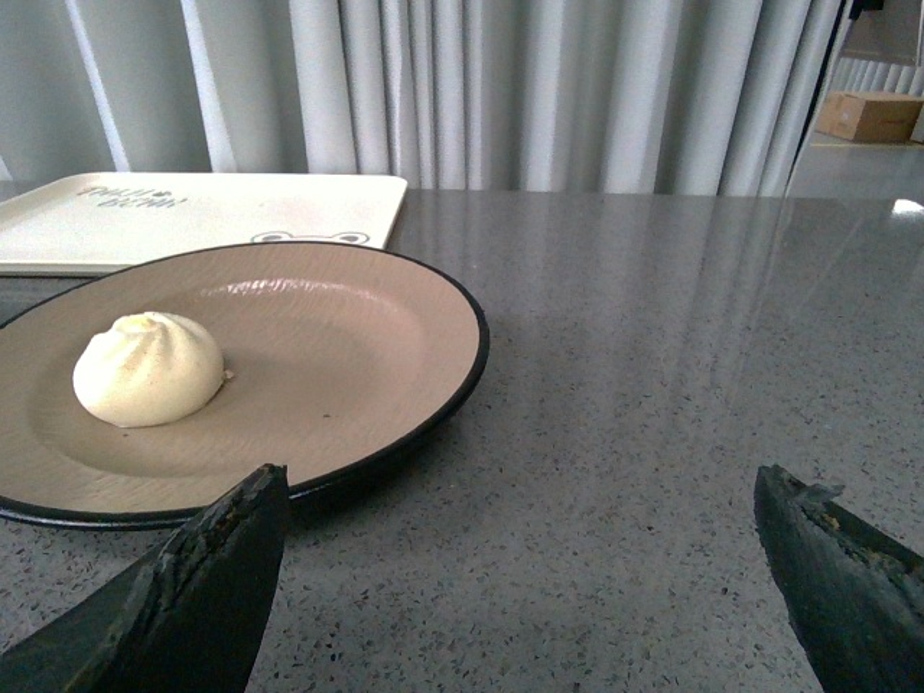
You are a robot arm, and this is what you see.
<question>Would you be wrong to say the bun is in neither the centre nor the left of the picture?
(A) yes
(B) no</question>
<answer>A</answer>
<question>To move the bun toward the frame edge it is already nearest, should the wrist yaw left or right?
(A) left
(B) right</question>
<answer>B</answer>
